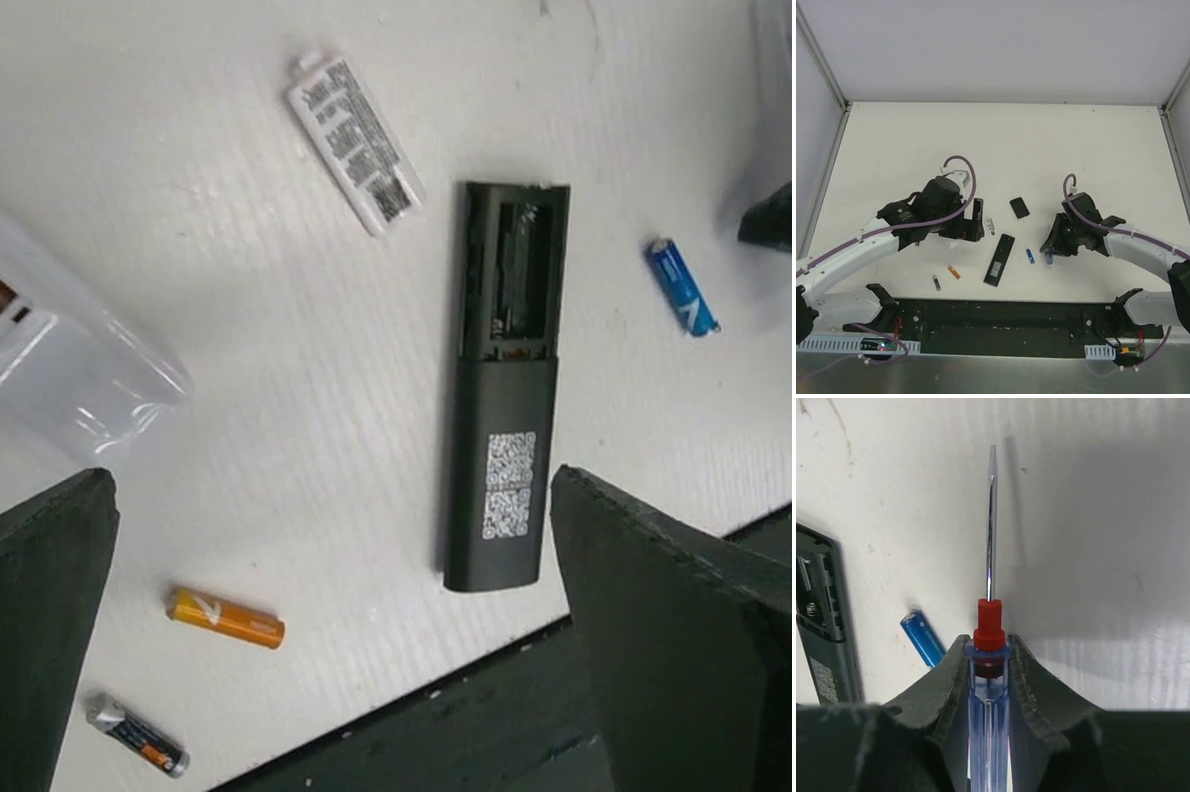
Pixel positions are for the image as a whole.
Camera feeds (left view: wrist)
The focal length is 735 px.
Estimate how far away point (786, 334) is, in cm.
31.0
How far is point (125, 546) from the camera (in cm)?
24.8
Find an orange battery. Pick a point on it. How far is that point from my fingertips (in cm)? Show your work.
Where the fingertips would meet: pixel (337, 486), depth ~ 14.9 cm
Orange battery: pixel (224, 620), depth ~ 25.7 cm
Ahead = object depth - fingertip depth = 25.7 - 14.9 = 10.8 cm
Right of the fingertips ~ -4.1 cm
Down from the fingertips ~ 6.0 cm
Straight-line distance = sqrt(ahead**2 + right**2 + down**2) = sqrt(10.8**2 + (-4.1)**2 + 6.0**2) = 13.0 cm
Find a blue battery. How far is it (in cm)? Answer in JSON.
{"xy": [681, 286], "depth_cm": 27.9}
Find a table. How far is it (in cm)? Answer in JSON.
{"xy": [295, 52], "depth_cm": 22.5}
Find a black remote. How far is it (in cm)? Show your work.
Location: (508, 389)
Edges: (493, 591), (517, 183)
Apparent span = sqrt((517 - 493)**2 + (591 - 183)**2) = 409 px
Physical span ~ 14.8 cm
Depth = focal length * physical span / apparent span = 735 * 14.8 / 409 = 26.6 cm
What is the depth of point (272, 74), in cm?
22.5
